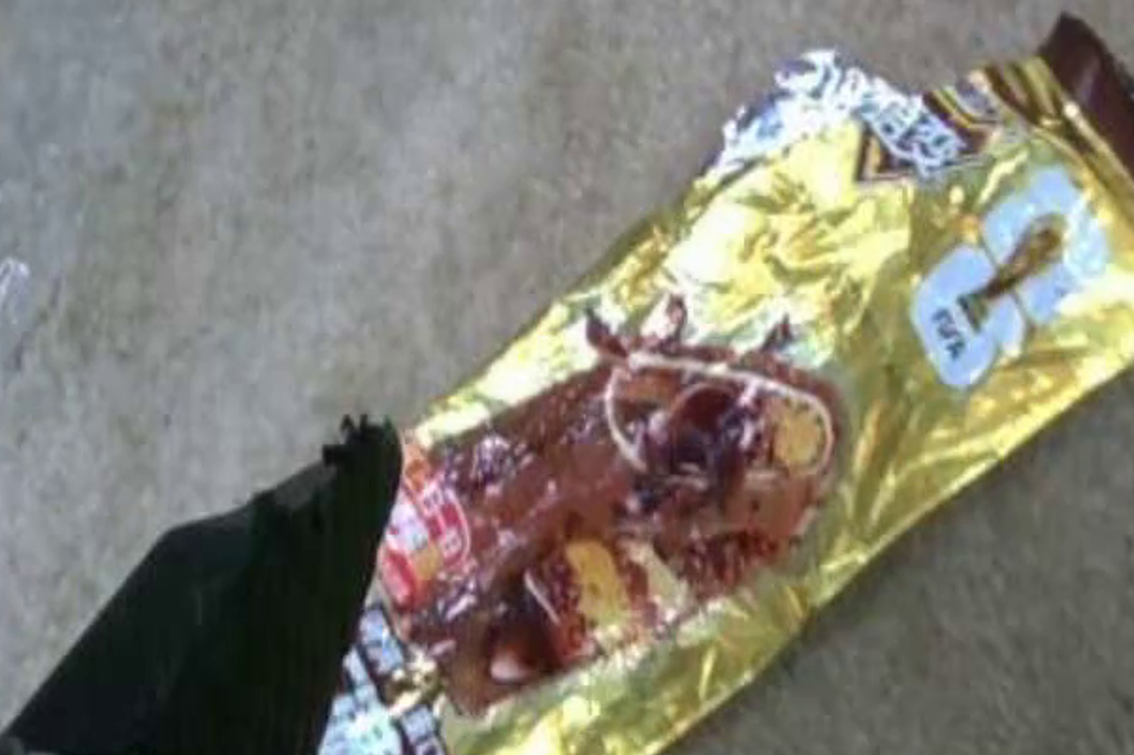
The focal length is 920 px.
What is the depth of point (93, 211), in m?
0.23
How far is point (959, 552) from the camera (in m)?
0.16
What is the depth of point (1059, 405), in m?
0.14
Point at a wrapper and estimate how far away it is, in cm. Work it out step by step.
Position in the image: (897, 277)
Opposite edges: (496, 358), (755, 675)
Size in the image = √((755 − 496)² + (675 − 358)²) = 409 px
True size ≈ 7.1 cm
Distance from the camera = focal length × true size / size in the image = 920 × 7.1 / 409 = 16.0 cm
